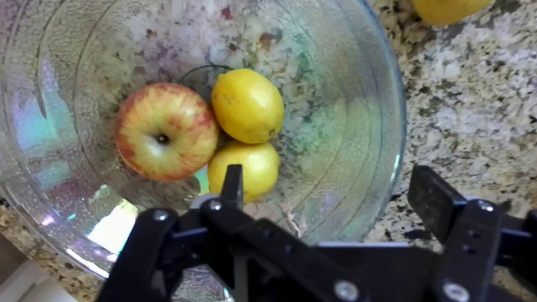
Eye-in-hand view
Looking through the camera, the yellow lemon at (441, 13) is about 22 centimetres away.
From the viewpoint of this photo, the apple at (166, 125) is 23 centimetres away.
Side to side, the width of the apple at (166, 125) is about 8 centimetres.
